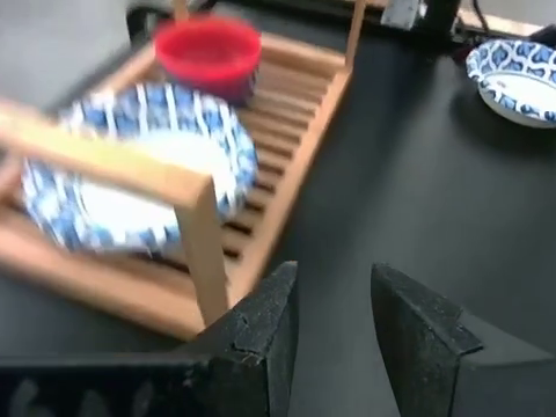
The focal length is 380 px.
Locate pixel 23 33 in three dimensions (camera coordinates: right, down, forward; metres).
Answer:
(-1.452, -1.006, 2.235)

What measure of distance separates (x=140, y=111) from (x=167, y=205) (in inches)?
9.82

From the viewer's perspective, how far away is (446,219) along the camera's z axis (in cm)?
36.3

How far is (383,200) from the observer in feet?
1.232

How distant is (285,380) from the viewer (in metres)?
0.077

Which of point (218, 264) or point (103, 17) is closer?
point (218, 264)

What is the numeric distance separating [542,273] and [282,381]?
353 mm

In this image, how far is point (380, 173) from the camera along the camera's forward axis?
1.309 ft

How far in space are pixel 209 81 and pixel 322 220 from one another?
0.625ft

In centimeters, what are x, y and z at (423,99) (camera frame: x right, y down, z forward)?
(19.4, -14.6, 48.8)

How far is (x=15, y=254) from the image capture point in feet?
0.947

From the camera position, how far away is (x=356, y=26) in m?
0.446

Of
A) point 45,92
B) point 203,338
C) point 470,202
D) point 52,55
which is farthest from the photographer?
point 52,55

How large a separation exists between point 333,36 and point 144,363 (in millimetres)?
617

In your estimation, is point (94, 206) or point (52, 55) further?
point (52, 55)

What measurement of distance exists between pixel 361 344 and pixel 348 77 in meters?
0.340

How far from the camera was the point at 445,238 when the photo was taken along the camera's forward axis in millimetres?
349

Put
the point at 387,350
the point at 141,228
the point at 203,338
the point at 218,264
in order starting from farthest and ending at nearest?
the point at 141,228 > the point at 218,264 > the point at 387,350 > the point at 203,338

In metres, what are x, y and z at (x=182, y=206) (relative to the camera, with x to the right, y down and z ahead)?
(-0.036, -0.001, 0.147)

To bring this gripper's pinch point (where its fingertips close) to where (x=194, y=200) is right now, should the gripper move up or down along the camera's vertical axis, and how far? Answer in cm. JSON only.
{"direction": "up", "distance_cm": 2.3}

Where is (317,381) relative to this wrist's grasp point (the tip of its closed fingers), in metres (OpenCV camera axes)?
(0.012, 0.105, 0.160)

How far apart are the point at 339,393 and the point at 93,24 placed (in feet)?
8.798

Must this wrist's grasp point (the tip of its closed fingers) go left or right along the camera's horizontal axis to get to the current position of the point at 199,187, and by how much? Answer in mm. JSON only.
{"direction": "left", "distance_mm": 48}

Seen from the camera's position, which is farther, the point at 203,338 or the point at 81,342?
the point at 81,342

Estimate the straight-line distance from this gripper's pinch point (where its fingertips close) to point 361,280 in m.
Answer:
0.222

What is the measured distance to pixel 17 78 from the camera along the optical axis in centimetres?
196.6

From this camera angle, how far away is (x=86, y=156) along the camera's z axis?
0.513ft
